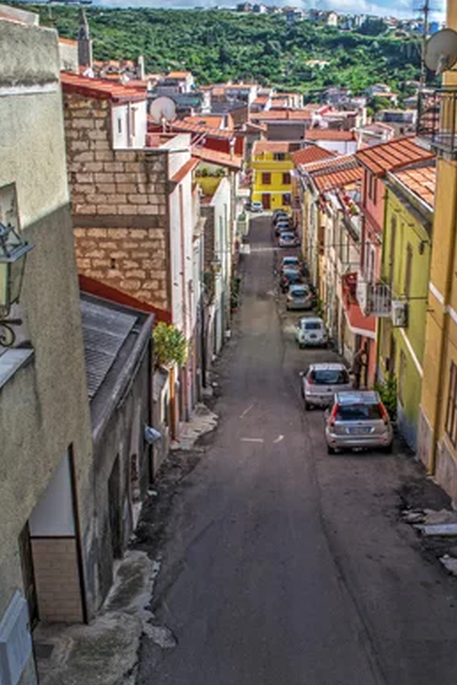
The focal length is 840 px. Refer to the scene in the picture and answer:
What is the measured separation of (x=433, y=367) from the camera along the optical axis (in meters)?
17.2

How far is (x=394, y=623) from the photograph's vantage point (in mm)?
10348

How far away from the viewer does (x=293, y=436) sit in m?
21.9

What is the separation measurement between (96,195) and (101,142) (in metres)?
1.09

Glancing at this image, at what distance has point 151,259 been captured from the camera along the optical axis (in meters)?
18.2

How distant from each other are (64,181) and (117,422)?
482 cm

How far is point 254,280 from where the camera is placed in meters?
55.2

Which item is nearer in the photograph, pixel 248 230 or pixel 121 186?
pixel 121 186

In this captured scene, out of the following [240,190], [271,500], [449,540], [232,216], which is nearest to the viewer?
[449,540]

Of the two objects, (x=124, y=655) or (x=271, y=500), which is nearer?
(x=124, y=655)

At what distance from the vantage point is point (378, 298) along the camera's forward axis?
21.6 meters

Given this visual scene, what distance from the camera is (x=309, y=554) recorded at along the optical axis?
12919 millimetres

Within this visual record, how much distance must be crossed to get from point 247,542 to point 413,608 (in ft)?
11.4

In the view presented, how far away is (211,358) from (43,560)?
23809mm

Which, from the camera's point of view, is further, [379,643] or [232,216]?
[232,216]

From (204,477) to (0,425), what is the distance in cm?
1105

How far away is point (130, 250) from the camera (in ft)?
59.8

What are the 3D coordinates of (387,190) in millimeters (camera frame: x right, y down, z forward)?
(4500, -4320, 23751)

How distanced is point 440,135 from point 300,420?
11616 mm

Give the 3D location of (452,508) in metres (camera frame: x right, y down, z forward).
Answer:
(4.08, 3.03, 15.02)

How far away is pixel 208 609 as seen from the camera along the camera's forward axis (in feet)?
35.8

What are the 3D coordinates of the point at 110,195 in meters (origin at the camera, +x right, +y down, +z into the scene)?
(-2.46, -3.08, 17.87)

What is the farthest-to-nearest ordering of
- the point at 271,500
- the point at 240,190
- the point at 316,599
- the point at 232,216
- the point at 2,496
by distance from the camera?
the point at 240,190 > the point at 232,216 > the point at 271,500 > the point at 316,599 > the point at 2,496
